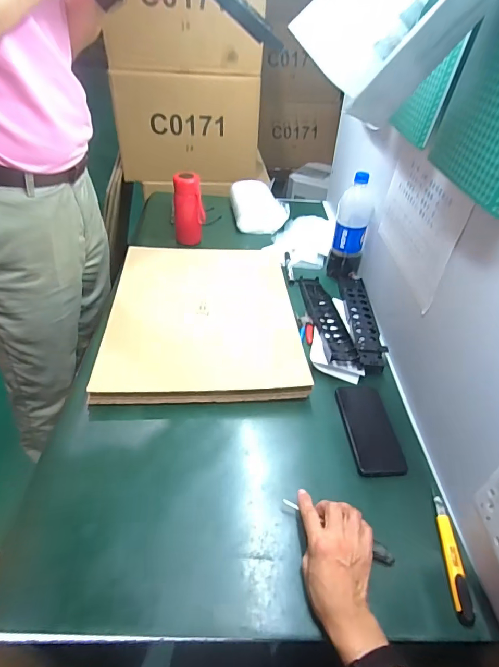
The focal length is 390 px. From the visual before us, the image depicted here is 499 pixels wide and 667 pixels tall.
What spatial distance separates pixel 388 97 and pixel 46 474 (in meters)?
0.653

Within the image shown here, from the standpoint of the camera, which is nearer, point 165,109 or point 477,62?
point 477,62

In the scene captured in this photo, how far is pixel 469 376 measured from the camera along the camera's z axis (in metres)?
0.538

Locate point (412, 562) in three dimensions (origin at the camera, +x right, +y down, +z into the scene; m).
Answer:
(0.212, 0.298, 0.508)

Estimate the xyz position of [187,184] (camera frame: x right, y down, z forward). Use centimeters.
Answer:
(-15.6, -37.6, 97.9)

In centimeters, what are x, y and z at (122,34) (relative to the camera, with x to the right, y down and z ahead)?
(-37.2, -87.4, 113.4)

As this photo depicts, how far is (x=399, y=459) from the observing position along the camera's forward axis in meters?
0.618

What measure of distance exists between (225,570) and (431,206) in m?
0.615

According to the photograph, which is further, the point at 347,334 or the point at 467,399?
the point at 347,334

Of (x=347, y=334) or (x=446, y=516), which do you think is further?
(x=347, y=334)

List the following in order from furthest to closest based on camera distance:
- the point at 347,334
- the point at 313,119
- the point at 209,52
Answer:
the point at 313,119, the point at 209,52, the point at 347,334

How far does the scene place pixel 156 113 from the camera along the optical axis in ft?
4.167

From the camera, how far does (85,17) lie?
2.332 feet

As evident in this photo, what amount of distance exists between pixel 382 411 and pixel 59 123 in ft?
2.437

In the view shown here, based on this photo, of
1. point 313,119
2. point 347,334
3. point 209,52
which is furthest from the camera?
point 313,119

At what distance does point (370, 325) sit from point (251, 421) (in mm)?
333

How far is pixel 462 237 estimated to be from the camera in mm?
545

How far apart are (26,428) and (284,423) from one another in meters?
0.753

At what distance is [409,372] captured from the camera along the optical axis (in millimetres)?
712

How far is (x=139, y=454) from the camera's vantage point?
58.3cm

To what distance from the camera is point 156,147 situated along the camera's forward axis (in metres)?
1.333

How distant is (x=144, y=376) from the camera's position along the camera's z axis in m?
0.682

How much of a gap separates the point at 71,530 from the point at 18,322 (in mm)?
458
